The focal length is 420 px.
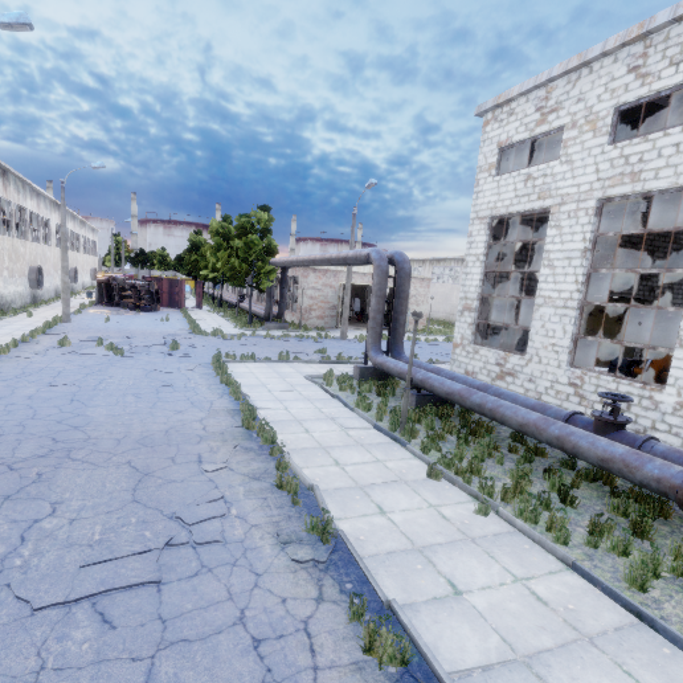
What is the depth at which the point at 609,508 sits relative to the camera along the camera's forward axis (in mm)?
8407

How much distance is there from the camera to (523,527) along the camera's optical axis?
7.15 m

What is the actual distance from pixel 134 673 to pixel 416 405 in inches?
435

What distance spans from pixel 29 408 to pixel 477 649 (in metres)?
11.6

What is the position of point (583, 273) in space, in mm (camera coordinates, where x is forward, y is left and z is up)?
(13781, -7401, 2061)

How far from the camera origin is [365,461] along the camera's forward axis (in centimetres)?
945

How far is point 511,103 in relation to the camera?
1672 cm

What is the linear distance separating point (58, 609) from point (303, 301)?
31.7 m

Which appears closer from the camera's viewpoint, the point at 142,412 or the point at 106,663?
the point at 106,663

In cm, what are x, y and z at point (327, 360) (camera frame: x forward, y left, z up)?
(2071, 75, -99)

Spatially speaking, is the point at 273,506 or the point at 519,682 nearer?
the point at 519,682

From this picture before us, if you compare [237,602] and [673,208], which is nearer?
[237,602]

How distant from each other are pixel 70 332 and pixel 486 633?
25204 millimetres

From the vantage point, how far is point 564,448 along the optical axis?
899 cm

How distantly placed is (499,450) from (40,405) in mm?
12199

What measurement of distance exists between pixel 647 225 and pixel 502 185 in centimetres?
1061

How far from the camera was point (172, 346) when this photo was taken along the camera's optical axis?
20.3 metres

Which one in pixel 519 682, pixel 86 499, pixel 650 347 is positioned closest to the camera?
pixel 519 682

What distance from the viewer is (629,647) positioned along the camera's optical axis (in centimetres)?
496

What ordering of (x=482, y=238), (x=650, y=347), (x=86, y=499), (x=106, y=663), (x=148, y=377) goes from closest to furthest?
(x=106, y=663)
(x=86, y=499)
(x=650, y=347)
(x=148, y=377)
(x=482, y=238)

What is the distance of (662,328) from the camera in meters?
24.3

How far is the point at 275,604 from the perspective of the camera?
4.93m

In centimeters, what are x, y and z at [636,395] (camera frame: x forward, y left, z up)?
(1218, -802, -151)
